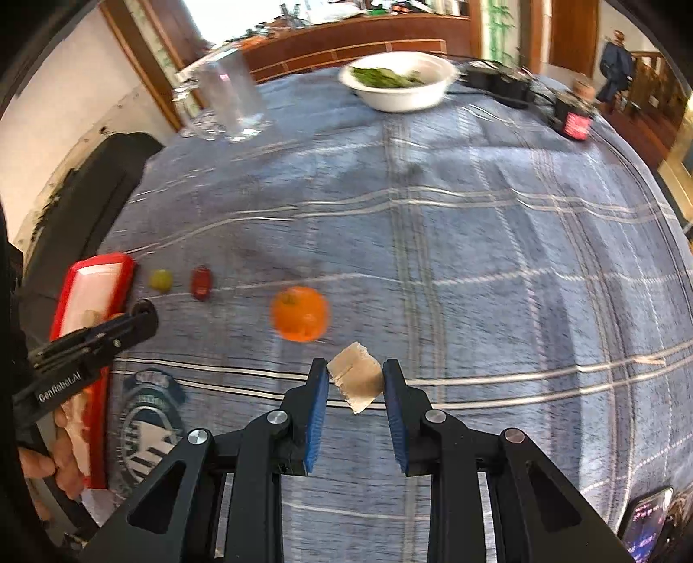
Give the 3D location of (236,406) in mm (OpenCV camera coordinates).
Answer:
(-82, 77, 164)

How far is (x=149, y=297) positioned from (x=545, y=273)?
1.202 feet

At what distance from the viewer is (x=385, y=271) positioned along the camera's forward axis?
0.606 feet

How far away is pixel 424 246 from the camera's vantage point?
7.36 inches

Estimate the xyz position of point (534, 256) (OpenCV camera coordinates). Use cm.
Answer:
(13.1, -3.0, 15.8)

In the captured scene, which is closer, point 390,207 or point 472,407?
point 472,407

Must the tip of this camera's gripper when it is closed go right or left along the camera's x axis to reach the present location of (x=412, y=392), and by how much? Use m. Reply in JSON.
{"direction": "right", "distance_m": 0.021}

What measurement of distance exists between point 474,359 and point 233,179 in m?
0.285

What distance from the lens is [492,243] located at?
0.174 meters

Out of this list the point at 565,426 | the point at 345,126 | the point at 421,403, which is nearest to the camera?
the point at 421,403

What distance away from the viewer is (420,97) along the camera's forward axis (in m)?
0.243

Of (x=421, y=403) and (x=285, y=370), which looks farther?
(x=285, y=370)

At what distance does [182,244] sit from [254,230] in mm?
107

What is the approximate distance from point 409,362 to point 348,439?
0.060 metres

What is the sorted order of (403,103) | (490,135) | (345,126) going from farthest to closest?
(345,126), (403,103), (490,135)

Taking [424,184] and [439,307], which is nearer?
[439,307]

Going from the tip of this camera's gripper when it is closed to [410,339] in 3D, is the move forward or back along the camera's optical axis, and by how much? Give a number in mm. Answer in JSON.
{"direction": "forward", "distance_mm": 32}

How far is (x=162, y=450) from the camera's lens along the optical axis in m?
0.156

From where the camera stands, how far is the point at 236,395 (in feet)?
0.549

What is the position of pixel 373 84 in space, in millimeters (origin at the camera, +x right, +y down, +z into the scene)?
(25, -274, 261)

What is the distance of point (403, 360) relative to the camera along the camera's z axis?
0.518 ft

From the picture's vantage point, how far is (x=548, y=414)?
0.120 meters

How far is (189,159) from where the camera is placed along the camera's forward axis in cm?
35.1

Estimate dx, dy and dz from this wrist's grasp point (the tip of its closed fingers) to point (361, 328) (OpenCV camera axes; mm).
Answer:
(4, -17, 42)

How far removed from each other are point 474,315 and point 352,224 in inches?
4.59

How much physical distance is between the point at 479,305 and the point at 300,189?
7.51 inches

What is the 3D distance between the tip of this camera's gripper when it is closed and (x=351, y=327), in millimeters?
47
